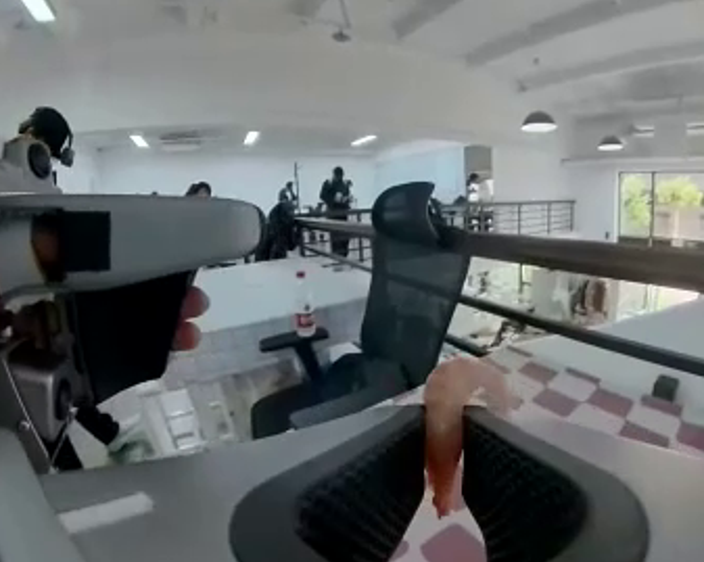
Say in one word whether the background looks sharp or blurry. Blurry
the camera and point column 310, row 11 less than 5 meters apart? yep
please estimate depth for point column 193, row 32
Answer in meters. 3.11 meters
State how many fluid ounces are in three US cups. Three US cups hold 24 US fluid ounces.
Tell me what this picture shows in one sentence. A gripper with black textured fingers holds a curled pink shrimp-like object, with a black mesh office chair, a bottle with a red cap and people in the background.
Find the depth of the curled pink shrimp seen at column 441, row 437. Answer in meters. 0.10 meters
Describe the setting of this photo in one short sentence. It is a bright, white-walled indoor space with a dark metal railing and hanging lamps.
